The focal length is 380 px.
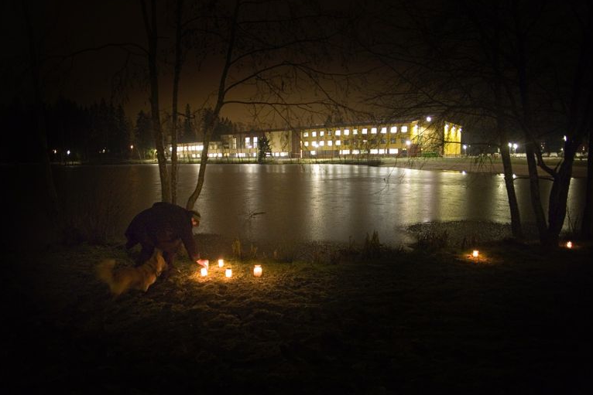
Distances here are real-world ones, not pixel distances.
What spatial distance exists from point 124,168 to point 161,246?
214 feet

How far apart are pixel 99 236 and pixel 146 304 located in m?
5.29

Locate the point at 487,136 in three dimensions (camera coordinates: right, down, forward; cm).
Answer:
(414, -133, 833)

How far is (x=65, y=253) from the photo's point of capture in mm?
7316

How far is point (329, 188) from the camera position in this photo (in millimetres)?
29414

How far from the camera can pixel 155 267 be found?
5.43 m

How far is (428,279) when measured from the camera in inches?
230

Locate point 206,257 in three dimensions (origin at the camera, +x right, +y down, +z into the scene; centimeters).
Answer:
(-195, 129, 826)

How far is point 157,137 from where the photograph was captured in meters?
7.49

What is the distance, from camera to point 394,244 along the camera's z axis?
452 inches

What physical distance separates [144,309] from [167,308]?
268 millimetres

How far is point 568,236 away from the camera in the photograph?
9442 millimetres

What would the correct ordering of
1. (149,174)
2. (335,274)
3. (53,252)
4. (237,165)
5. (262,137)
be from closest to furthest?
(335,274)
(53,252)
(262,137)
(149,174)
(237,165)

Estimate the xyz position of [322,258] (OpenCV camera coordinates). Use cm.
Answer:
(56, 132, 823)

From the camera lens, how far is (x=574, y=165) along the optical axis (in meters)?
43.5

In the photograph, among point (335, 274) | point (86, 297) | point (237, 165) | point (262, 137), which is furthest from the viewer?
point (237, 165)

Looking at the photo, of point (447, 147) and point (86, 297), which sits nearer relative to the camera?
point (86, 297)

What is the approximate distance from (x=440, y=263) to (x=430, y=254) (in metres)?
0.95

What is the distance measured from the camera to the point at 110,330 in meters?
4.09

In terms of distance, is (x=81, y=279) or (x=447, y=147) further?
(x=447, y=147)

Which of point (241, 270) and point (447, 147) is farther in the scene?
point (447, 147)

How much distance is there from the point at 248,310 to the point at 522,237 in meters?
8.12

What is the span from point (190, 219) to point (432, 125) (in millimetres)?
4790
